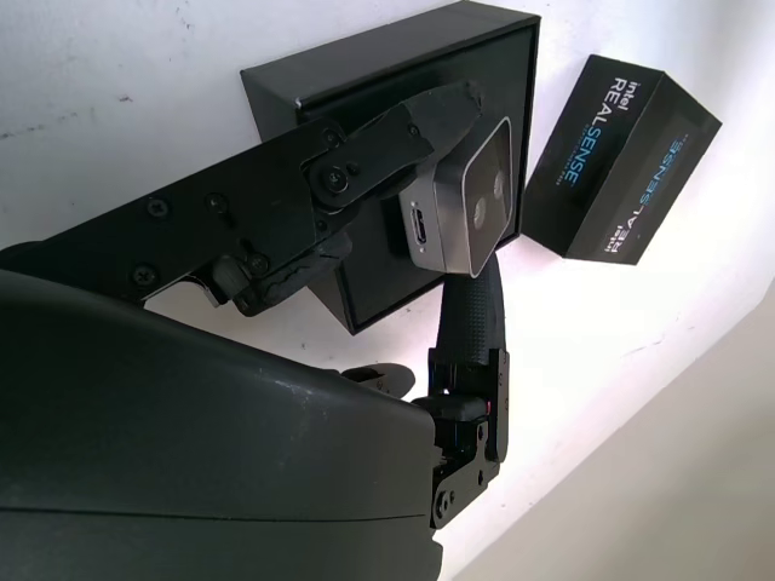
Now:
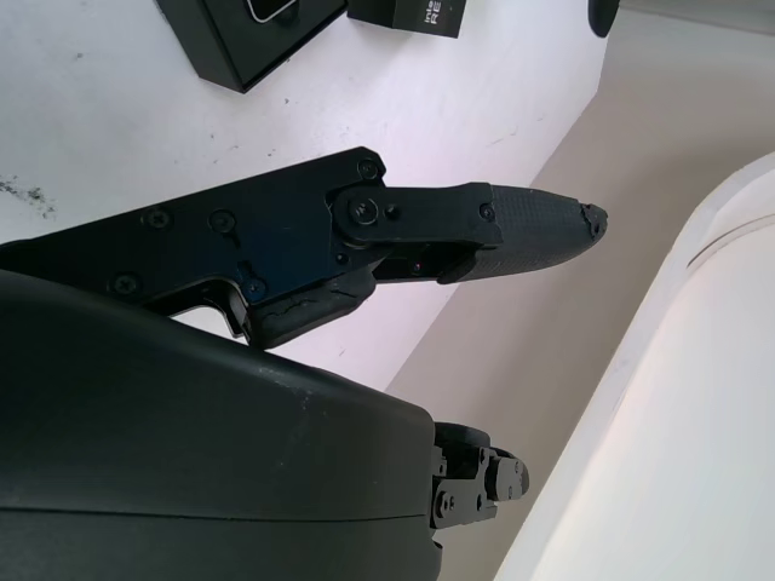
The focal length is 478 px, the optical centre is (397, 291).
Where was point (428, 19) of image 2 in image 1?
[608, 248]
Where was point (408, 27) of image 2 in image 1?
[583, 256]
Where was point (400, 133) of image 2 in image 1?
[532, 345]
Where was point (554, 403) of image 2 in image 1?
out of view
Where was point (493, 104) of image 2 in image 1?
[644, 315]
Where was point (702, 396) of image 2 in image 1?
out of view
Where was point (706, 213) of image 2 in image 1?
out of view
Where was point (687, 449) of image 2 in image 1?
out of view
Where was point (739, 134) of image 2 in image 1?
out of view
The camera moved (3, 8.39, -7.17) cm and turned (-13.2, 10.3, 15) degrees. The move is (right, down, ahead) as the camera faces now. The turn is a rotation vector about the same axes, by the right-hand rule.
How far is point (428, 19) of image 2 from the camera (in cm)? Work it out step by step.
Match in image 1: (608, 248)
Lens distortion: small
Without the rotation = (608, 248) rotated by (13.2, -10.3, -15) degrees = (489, 96)
Parallax in y = 96 − 19 = 77 px
Pixels from centre = 96 − 291 = -195 px
Depth = (focal length × move down − pixels from centre × move ahead) / parallax = (478 × 8.39 − (-195) × (-7.17)) / 77 = (4010.42 − 1398.15) / 77 = 2612.27 / 77 = 33.9 cm
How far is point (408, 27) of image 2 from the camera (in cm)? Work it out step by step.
Match in image 1: (583, 256)
Lens distortion: small
Without the rotation = (583, 256) rotated by (13.2, -10.3, -15) degrees = (468, 110)
Parallax in y = 110 − 27 = 83 px
Pixels from centre = 110 − 291 = -181 px
Depth = (focal length × move down − pixels from centre × move ahead) / parallax = (478 × 8.39 − (-181) × (-7.17)) / 83 = (4010.42 − 1297.77) / 83 = 2712.65 / 83 = 32.7 cm
